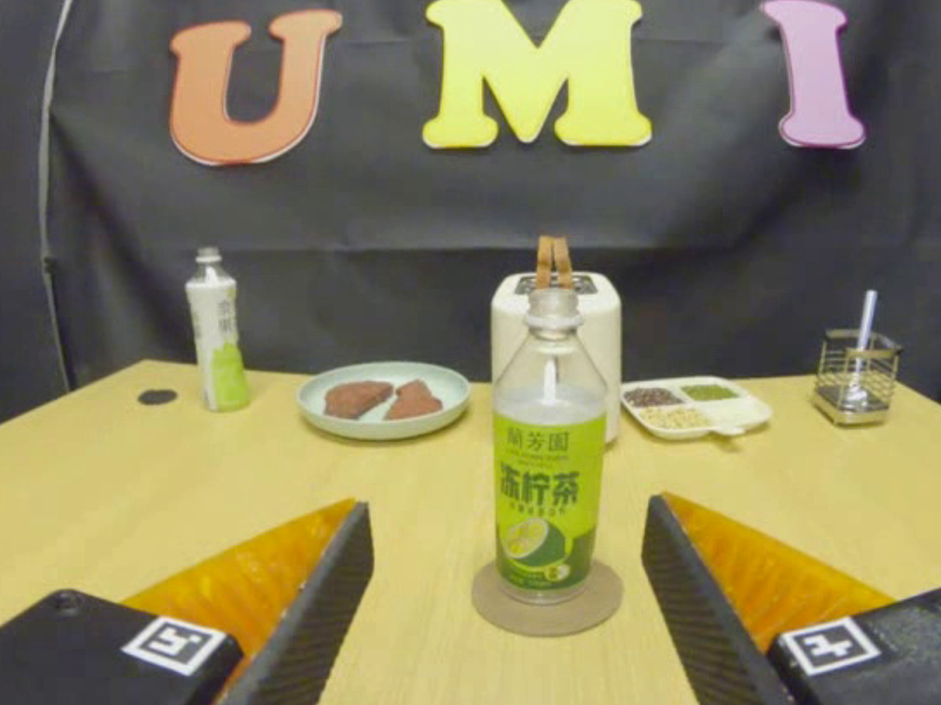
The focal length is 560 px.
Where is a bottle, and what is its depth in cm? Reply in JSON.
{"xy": [550, 452], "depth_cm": 27.1}
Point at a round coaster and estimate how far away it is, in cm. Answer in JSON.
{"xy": [546, 603], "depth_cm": 28.9}
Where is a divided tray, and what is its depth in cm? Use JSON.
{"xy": [697, 407], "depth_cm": 58.7}
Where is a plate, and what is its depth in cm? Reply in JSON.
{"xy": [385, 401], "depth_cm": 63.5}
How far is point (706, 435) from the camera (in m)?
0.537
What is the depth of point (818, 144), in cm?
74.7
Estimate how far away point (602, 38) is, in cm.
75.6
